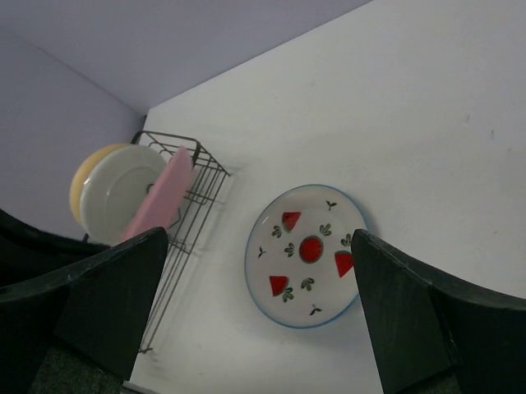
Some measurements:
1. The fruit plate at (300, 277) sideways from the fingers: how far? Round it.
right 2 inches
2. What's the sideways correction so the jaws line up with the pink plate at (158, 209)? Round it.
left 4 inches
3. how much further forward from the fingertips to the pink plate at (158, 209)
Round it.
4 inches
